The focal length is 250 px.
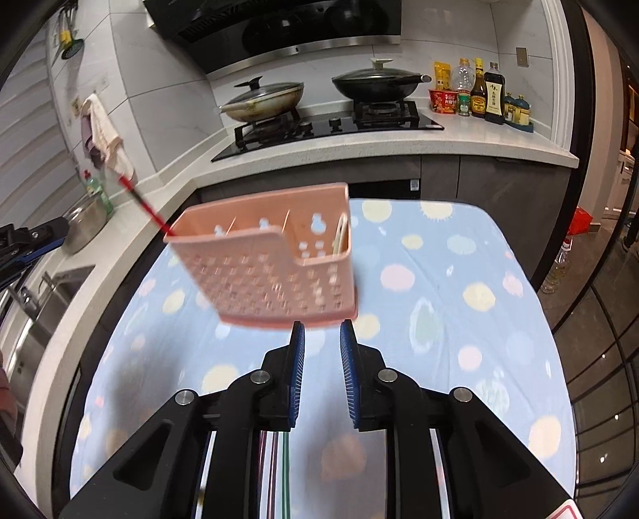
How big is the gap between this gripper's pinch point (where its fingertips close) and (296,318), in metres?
0.16

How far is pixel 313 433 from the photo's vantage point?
0.649ft

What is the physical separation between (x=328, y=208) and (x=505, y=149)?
644 mm

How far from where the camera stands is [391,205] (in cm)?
41.2

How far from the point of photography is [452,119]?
0.71 metres

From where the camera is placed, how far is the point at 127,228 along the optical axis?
19.90 inches

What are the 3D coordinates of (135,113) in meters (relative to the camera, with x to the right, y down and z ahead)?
(-0.596, -0.496, 0.503)

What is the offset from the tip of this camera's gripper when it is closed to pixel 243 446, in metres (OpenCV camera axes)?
(-0.021, 0.008, -0.081)

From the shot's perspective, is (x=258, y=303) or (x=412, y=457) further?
(x=258, y=303)

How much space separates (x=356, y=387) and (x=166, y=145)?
0.96 meters

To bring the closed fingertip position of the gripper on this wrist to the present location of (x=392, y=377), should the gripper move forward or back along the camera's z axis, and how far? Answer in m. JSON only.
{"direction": "back", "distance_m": 0.055}

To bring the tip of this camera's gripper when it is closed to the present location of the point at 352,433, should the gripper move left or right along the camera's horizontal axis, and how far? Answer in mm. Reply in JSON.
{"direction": "right", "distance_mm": 28}

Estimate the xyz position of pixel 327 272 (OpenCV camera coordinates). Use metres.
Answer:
(0.006, 0.004, 0.229)

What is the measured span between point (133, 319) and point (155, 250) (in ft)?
0.78

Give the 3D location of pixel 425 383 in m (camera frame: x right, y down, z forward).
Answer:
(0.104, 0.115, 0.214)

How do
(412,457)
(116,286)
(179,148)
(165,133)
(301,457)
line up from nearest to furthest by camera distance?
(412,457)
(301,457)
(116,286)
(165,133)
(179,148)

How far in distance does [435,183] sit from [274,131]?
1.941 ft

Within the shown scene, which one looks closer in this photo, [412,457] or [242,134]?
[412,457]

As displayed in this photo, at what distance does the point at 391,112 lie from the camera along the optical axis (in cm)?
72.6

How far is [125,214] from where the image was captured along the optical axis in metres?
0.62

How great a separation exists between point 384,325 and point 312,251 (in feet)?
0.39

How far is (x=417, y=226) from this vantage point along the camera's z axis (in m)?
0.38

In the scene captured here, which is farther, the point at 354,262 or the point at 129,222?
the point at 129,222

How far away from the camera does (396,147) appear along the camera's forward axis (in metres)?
0.56

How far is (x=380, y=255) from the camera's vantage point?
1.162ft

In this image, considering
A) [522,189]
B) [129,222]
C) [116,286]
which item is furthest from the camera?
[522,189]

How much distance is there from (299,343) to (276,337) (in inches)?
7.69
